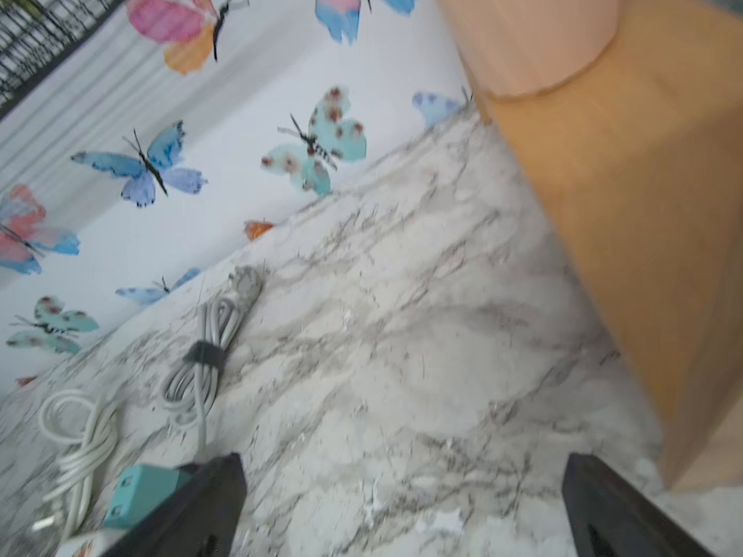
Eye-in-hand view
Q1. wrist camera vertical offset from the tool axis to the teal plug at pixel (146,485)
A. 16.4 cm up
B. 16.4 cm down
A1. B

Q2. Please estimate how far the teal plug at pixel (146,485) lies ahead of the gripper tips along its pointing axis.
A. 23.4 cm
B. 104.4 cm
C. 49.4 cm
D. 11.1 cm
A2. D

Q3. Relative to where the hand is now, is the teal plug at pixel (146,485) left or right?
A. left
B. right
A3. A

